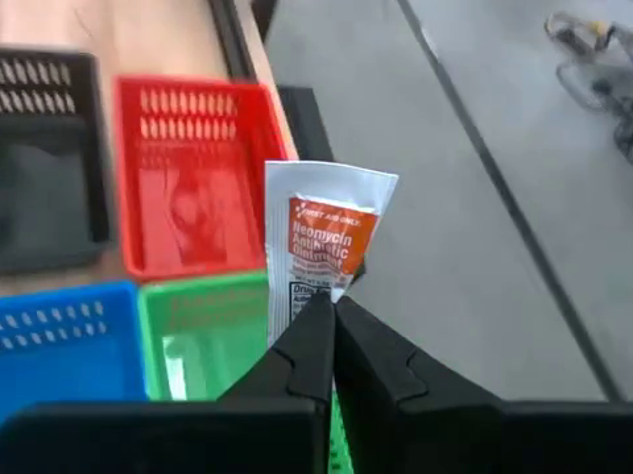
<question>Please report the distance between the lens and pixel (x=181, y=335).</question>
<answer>27 cm</answer>
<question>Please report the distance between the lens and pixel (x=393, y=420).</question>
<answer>6 cm</answer>
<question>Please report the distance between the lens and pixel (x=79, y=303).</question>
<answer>22 cm</answer>
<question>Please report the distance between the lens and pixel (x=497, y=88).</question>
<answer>215 cm</answer>
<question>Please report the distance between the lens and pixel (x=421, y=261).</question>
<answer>148 cm</answer>
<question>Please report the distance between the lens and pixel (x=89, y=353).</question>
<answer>25 cm</answer>
